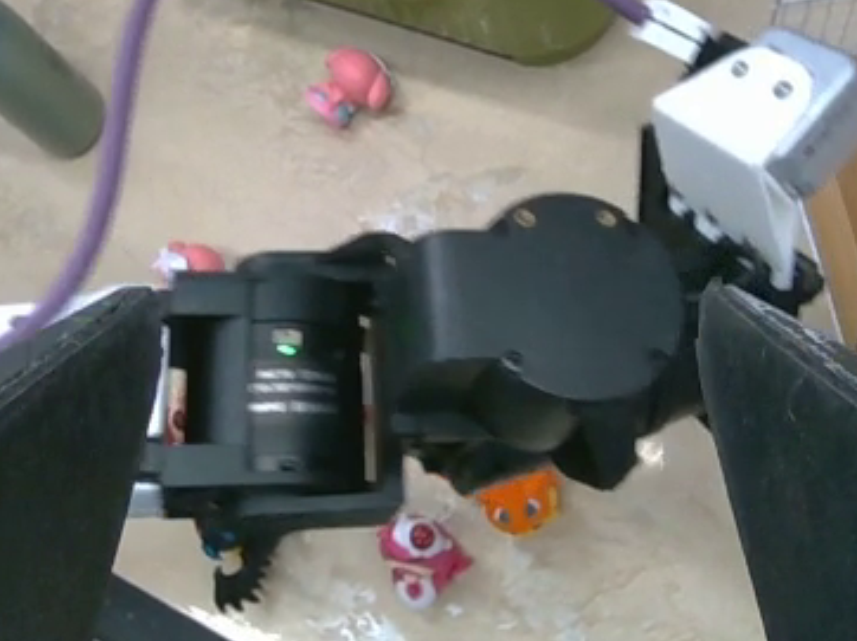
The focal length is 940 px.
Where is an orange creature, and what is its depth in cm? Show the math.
Location: (522, 507)
Opposite edges: (489, 517), (560, 491)
Span in pixels = √((560 - 489)² + (517 - 491)²) = 76 px
Actual span ≈ 4.1 cm
Depth = focal length · actual span / span in pixels = 940 · 4.1 / 76 = 50.7 cm
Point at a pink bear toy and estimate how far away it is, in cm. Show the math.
Location: (358, 83)
Opposite edges: (332, 123), (373, 57)
Span in pixels = √((373 - 332)² + (123 - 57)²) = 78 px
Actual span ≈ 5.5 cm
Depth = focal length · actual span / span in pixels = 940 · 5.5 / 78 = 66.3 cm
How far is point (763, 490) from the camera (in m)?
0.118
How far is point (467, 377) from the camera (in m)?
0.243
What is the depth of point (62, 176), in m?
0.717
